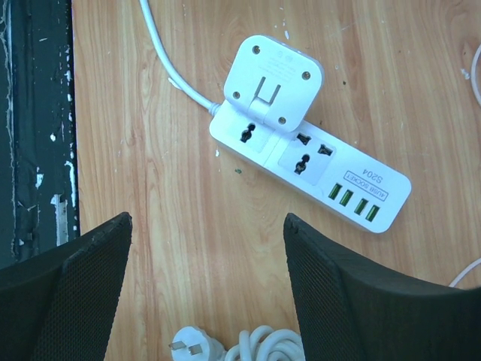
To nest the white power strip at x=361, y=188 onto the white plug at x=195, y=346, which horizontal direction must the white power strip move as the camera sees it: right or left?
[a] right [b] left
b
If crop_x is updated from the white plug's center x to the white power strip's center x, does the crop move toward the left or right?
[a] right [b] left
a
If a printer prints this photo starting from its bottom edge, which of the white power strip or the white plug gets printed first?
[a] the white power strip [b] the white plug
b
